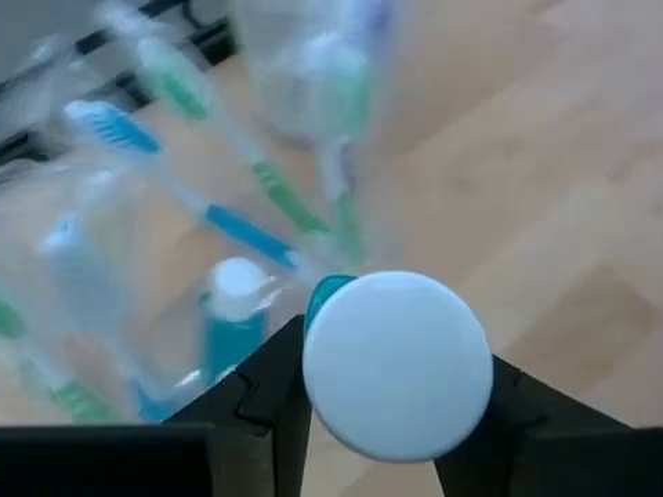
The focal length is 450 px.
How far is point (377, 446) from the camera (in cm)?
6.4
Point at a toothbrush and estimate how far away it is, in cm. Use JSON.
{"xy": [174, 80], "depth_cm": 14.4}
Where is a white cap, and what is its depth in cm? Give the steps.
Position in the image: (395, 351)
Edge pixels: (303, 367), (492, 367)
Apparent size = 492 − 303 = 189 px
True size ≈ 2.8 cm
Distance from the camera = focal length × true size / apparent size = 450 × 2.8 / 189 = 6.7 cm
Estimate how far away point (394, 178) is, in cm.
31.5
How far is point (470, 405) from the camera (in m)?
0.065
